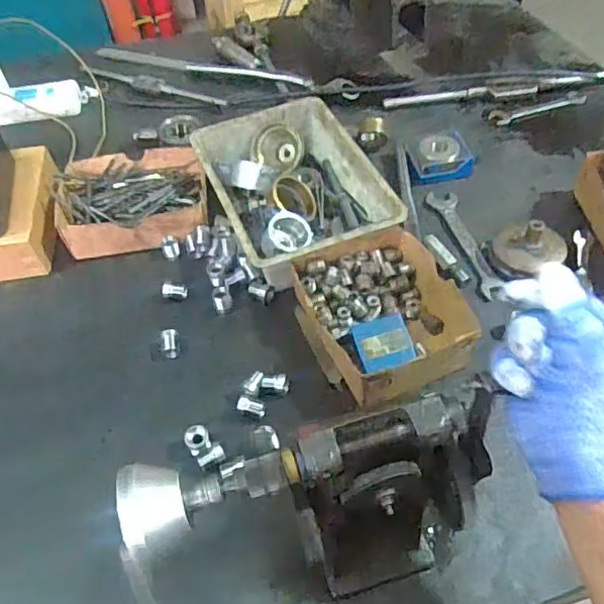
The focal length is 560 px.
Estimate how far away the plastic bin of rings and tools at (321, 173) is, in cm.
65.6
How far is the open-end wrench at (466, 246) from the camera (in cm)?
64.4
